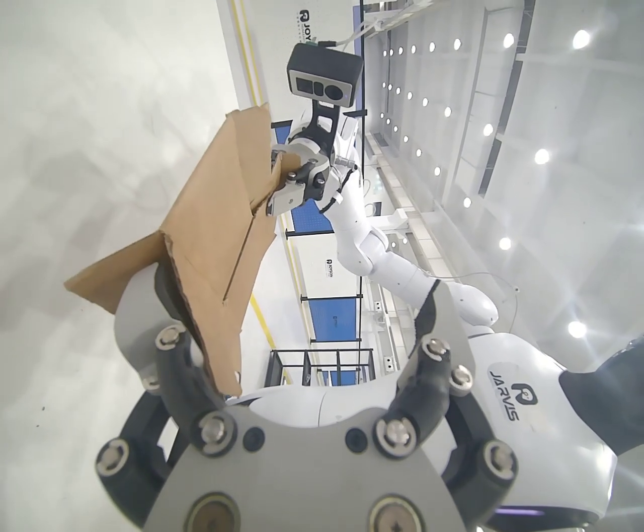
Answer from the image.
How far does the camera sit from pixel [540, 216]? Reply in plain English.
Answer:
It's roughly 11.3 feet from the lens.
Note to self: check how much farther pixel [359, 297] is from the camera than pixel [324, 34]. Reply in plain English.
Answer:
Pixel [359, 297] is 6.5 feet farther back.
Looking at this photo, what's the depth of pixel [455, 341]? Reply in plain English.
Answer:
It's roughly 0.3 feet from the lens.
